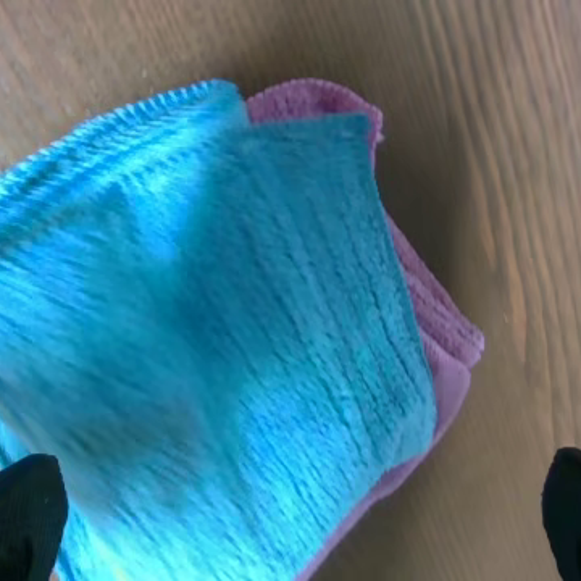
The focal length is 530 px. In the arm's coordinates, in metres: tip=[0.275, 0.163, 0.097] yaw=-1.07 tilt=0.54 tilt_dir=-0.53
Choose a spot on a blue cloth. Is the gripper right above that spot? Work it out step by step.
Blue cloth: at (152, 289)
Where the gripper would land: (197, 378)
Offset right in the picture ≈ -0.010 m
Offset up in the picture ≈ 0.025 m
Picture right, in the arm's axes = (cos(yaw), sin(yaw)) = (cos(-1.07), sin(-1.07)) = (0.480, -0.877)
Picture up, in the arm's axes = (-sin(yaw), cos(yaw)) = (0.877, 0.480)
Move = offset right × picture right + offset up × picture up = -0.010 × (0.480, -0.877) + 0.025 × (0.877, 0.480) = (0.017, 0.021) m
Goal = tip + move = (0.275, 0.163) + (0.017, 0.021) = (0.292, 0.184) m
Length of the move = √(0.017² + 0.021²) = 0.027 m
Lined up (within 0.02 m)? 0.027 ≥ 0.02, so no
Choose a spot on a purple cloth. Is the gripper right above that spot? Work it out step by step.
Purple cloth: at (307, 97)
Where the gripper would land: (197, 378)
Offset right in the picture ≈ 0.041 m
Offset up in the picture ≈ 0.079 m
Picture right, in the arm's axes = (cos(yaw), sin(yaw)) = (cos(-1.07), sin(-1.07)) = (0.480, -0.877)
Picture up, in the arm's axes = (-sin(yaw), cos(yaw)) = (0.877, 0.480)
Move = offset right × picture right + offset up × picture up = 0.041 × (0.480, -0.877) + 0.079 × (0.877, 0.480) = (0.089, 0.002) m
Goal = tip + move = (0.275, 0.163) + (0.089, 0.002) = (0.364, 0.165) m
Length of the move = √(0.089² + 0.002²) = 0.089 m
Lined up (within 0.02 m)? 0.089 ≥ 0.02, so no
